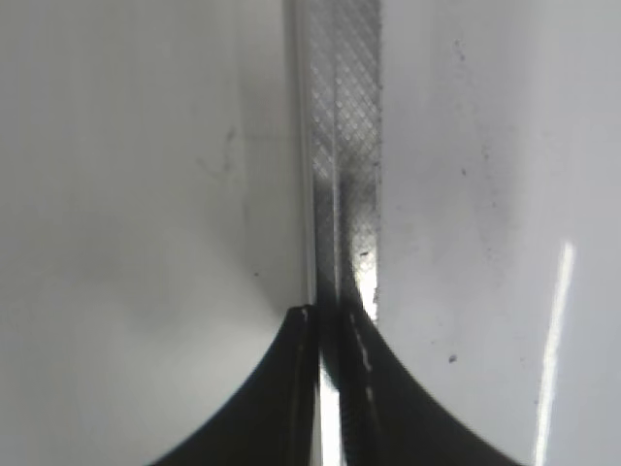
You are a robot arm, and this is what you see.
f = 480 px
Input: How far off is point column 193, row 387 from whoever took this picture?
1) 2.7in 2) 5.2in
Output: 2) 5.2in
Input: Looking at this photo, what's the depth of point column 122, row 182?
1) 4.5in 2) 1.8in 3) 2.8in
Output: 1) 4.5in
Input: how far between point column 405, row 244 and point column 528, row 205
1) 1.4in 2) 0.8in
Output: 1) 1.4in
Input: How far off is point column 416, row 247 from point column 21, row 442?
1) 4.7in 2) 7.2in
Output: 1) 4.7in
Input: Along the viewing direction, how far away is point column 405, row 244?
1) 4.8in 2) 3.4in
Output: 1) 4.8in
